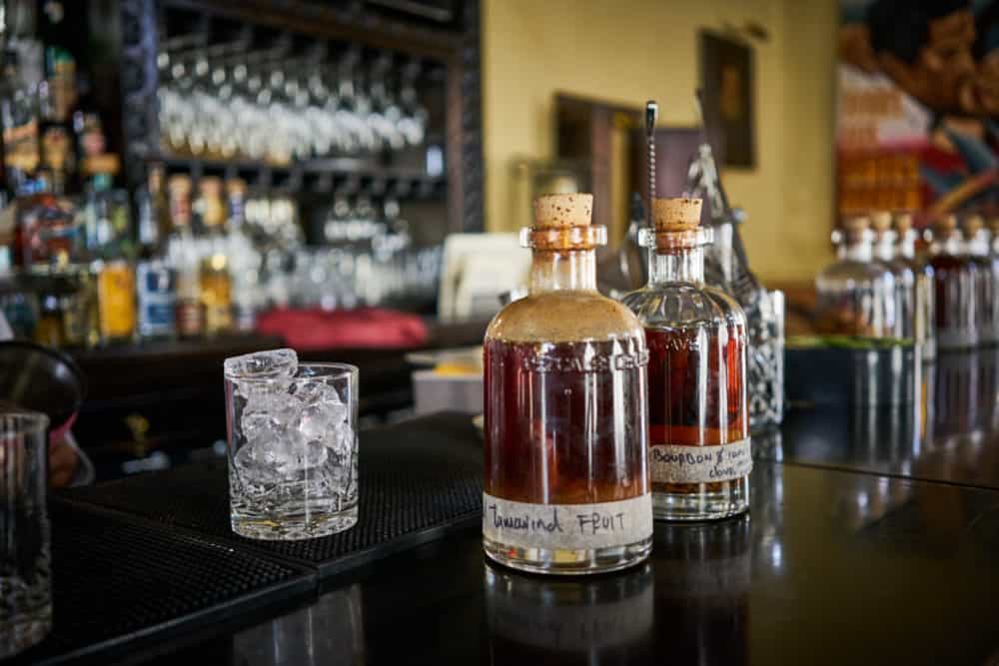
**Question:** When you look at this photo, can you tell me which of the two, the spot at (53, 385) or the glass of ice located at (291, 445), is positioned farther away from the camera that took it?
**Answer:** spot at (53, 385)

**Question:** I'm wondering how far the glass bottle located at (566, 412) is from the glass of ice located at (291, 445). Report lengths in cm. Number only.
**Answer:** 17.1

**Question:** How much is the distance from the spot at (53, 385) to the spot at (331, 395) (cm)? Number only.
**Answer:** 46.3

**Question:** Does the glass bottle located at (566, 412) lie beyond 200 cm of the camera? (yes/no)
**Answer:** no

**Question:** Using depth, how far is the spot at (597, 411) from the spot at (684, 479) (cm)? Number only.
**Answer:** 13.3

**Question:** Where along the depth axis is the spot at (597, 411), counting from the camera (cm)? Number only.
**Answer:** 87.2

